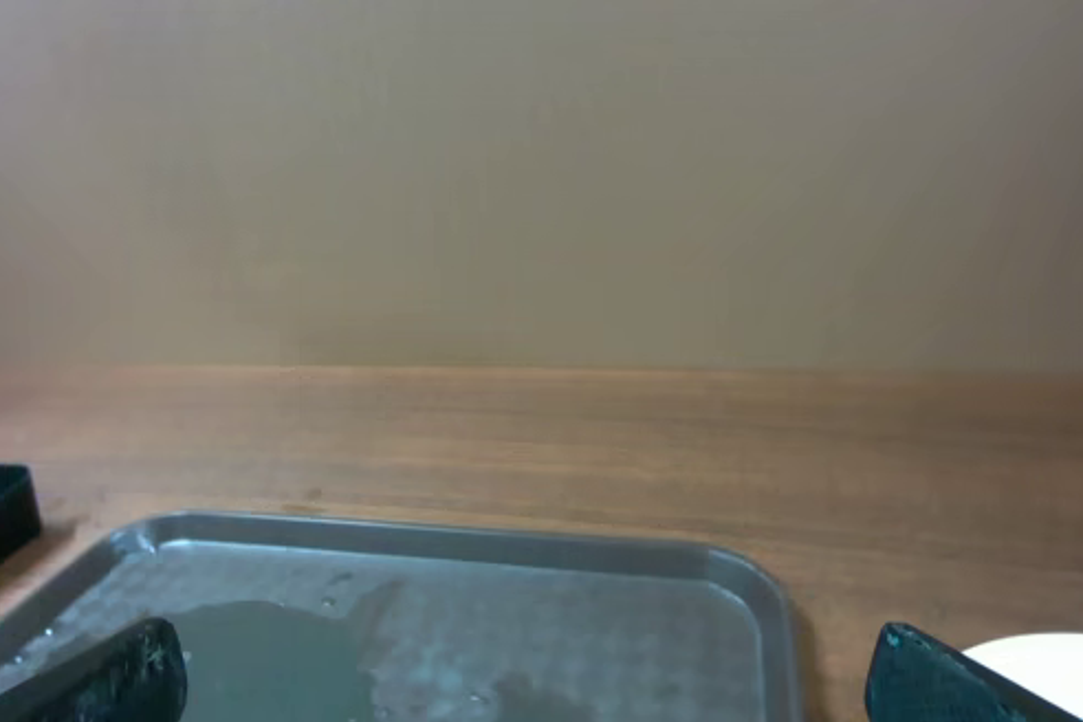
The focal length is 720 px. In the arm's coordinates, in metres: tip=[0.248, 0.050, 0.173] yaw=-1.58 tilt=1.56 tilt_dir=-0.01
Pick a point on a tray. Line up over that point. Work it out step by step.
Tray: pixel (456, 659)
Going straight down, the gripper lands: below the picture
Offset right in the picture: about -0.052 m
Offset up in the picture: about 0.182 m
Picture right, in the arm's axes = (cos(yaw), sin(yaw)) = (cos(-1.58), sin(-1.58)) = (-0.009, -1.000)
Picture up, in the arm's axes = (-sin(yaw), cos(yaw)) = (1.000, -0.009)
Move = offset right * picture right + offset up * picture up = -0.052 * (-0.009, -1.000) + 0.182 * (1.000, -0.009) = (0.182, 0.050) m
Target = tip + move = (0.248, 0.050) + (0.182, 0.050) = (0.430, 0.100) m
Length of the move = sqrt(0.182^2 + 0.050^2) = 0.189 m
Lined up before moving (within 0.02 m)? 0.189 >= 0.02, so no
